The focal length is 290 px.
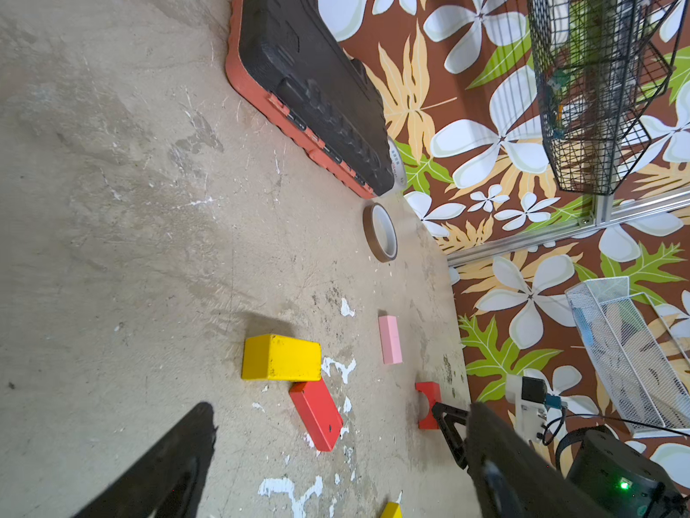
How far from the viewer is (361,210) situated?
0.457 meters

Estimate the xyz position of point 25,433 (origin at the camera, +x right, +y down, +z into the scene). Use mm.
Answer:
(-135, 69, 121)

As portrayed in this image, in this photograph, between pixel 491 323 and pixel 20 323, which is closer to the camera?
pixel 20 323

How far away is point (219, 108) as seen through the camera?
257 mm

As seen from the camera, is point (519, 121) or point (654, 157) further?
point (654, 157)

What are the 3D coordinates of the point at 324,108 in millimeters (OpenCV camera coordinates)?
(-22, -148, 304)

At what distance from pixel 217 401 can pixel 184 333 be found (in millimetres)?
49

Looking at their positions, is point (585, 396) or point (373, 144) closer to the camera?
point (373, 144)

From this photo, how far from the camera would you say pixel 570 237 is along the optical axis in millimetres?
801

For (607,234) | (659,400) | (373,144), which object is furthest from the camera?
(607,234)

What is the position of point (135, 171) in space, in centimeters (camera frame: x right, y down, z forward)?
(-13.5, -5.2, 18.4)

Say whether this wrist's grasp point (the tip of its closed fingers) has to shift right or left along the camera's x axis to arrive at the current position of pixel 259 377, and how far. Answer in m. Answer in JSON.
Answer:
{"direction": "left", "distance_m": 0.057}

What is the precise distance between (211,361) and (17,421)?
0.090 metres

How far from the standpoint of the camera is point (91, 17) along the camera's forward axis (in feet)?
0.601

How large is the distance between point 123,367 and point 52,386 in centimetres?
2.8

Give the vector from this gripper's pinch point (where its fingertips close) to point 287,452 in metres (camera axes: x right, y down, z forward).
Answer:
(-0.043, 0.093, 0.137)

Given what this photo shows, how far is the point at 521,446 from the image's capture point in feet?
0.247

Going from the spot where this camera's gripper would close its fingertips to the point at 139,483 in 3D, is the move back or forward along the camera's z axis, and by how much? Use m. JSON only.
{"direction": "back", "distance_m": 0.032}

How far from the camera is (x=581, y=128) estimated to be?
0.546m

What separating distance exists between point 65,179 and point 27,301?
62mm

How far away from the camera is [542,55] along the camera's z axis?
36.4 cm

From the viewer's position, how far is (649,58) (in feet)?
1.462

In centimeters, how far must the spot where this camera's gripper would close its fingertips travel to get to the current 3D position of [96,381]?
13.2

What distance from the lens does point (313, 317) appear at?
297 millimetres

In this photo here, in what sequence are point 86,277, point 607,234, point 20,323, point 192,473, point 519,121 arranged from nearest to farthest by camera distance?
point 192,473 < point 20,323 < point 86,277 < point 519,121 < point 607,234

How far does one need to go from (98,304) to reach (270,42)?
23.1 cm

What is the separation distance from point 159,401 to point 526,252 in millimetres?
943
